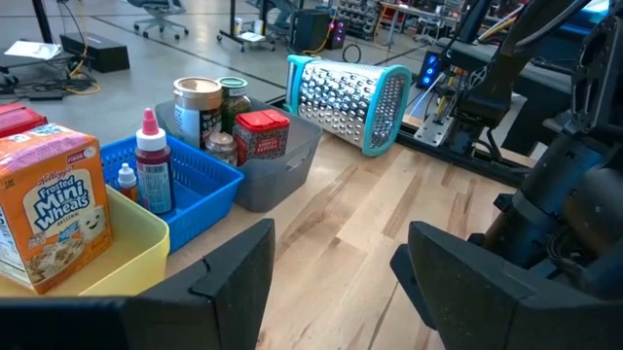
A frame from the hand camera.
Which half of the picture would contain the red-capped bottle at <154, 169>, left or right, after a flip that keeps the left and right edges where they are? left
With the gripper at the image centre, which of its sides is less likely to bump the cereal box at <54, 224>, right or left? right
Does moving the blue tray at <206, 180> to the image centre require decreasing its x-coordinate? no
